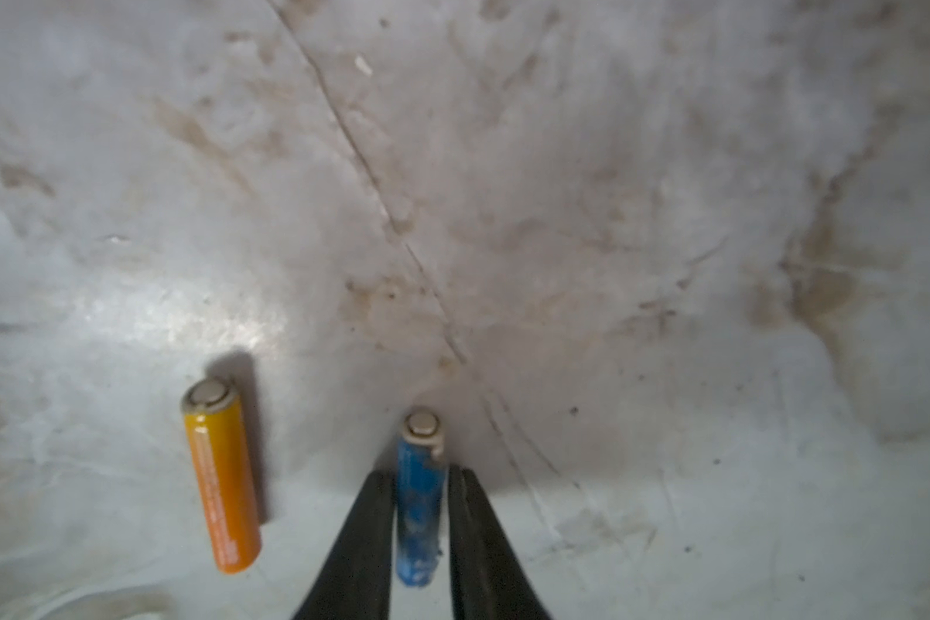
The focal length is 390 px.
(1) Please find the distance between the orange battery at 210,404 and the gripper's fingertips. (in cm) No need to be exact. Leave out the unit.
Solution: 5
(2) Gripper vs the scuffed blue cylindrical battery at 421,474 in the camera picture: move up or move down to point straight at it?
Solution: up
